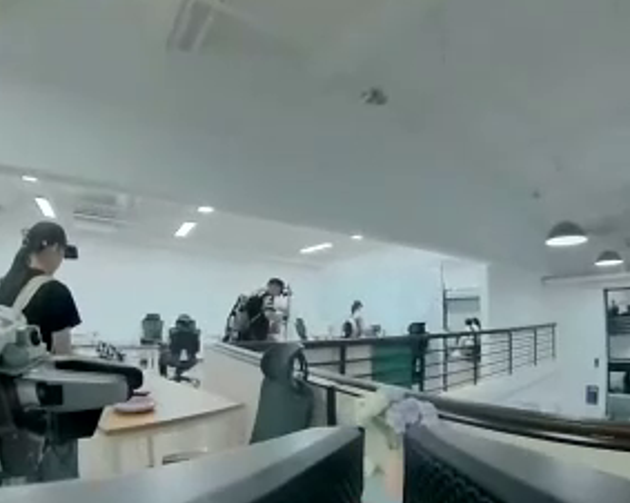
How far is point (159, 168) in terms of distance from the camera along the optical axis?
2612 millimetres

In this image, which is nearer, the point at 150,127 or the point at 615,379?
the point at 150,127

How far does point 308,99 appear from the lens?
3.125 metres

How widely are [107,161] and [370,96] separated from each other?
6.628 feet

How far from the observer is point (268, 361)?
1.422m

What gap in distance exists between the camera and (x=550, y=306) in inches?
232.08

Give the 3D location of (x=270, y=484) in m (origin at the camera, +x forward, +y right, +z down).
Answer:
(0.065, -0.012, 0.050)

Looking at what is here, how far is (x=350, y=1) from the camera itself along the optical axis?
2.198 metres

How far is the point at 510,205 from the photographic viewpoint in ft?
15.277

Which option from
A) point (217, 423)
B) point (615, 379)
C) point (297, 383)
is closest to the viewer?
point (297, 383)

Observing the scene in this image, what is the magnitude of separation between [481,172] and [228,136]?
3.289 metres

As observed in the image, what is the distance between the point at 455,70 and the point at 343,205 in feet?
5.603

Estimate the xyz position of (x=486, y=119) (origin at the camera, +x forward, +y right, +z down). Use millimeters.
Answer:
(3208, 1815, -1483)

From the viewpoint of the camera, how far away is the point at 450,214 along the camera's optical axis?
408.7 centimetres

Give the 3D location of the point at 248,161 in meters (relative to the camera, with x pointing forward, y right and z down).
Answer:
(2.945, -0.596, -0.785)

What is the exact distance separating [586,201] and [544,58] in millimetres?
3004

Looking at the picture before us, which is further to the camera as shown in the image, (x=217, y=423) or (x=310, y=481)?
(x=217, y=423)

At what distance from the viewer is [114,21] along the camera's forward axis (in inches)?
89.01

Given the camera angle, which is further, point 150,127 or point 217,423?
point 150,127

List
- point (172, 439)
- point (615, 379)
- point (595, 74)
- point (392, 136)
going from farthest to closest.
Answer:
point (615, 379)
point (392, 136)
point (595, 74)
point (172, 439)

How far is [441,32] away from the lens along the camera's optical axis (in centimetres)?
236.6

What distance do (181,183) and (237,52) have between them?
1.256 meters

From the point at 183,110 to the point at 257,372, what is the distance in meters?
2.159
